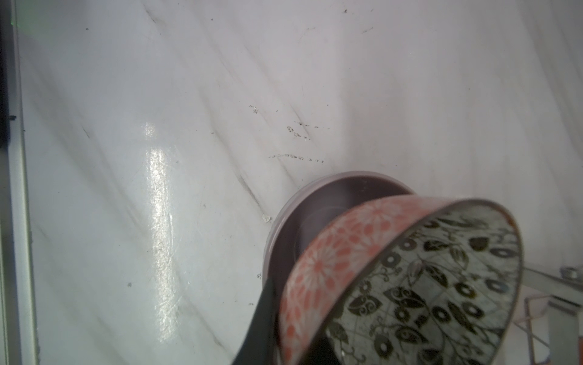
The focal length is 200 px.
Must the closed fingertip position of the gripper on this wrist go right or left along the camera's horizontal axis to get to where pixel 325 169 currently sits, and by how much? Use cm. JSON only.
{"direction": "right", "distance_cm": 3.9}

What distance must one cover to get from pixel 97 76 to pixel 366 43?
0.754 feet

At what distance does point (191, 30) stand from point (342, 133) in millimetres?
152

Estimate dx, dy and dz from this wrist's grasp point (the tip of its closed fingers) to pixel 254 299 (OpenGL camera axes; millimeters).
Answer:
(-24, -50, -79)

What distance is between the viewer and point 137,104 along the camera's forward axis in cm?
16.2

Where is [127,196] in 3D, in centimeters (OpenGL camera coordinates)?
(-12.2, -1.7, -16.0)

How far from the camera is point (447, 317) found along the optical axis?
0.11 meters

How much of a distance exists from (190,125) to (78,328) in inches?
6.56

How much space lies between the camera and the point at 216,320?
16.9 cm

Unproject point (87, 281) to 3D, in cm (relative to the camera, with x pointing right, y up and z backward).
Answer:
(-14.9, -7.8, -15.5)

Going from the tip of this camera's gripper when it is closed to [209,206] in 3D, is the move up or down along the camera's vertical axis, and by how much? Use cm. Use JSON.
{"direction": "up", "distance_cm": 2.4}

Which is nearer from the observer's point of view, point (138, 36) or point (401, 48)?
point (138, 36)

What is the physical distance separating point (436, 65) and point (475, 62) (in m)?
0.05

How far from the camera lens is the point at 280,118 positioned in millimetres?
179

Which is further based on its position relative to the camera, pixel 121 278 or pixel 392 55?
pixel 392 55

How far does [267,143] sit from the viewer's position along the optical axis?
0.580 ft

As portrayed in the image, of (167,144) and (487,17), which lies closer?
(167,144)

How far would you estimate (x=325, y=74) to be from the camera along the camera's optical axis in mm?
186

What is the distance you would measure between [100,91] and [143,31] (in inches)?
2.20

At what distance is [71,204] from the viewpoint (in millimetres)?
154

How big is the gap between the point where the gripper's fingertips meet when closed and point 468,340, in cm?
10.5

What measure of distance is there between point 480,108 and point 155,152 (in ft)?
1.03

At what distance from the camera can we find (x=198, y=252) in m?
0.17

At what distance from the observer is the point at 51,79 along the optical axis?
0.502 feet

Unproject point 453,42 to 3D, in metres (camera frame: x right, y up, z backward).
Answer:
(0.172, 0.123, -0.206)
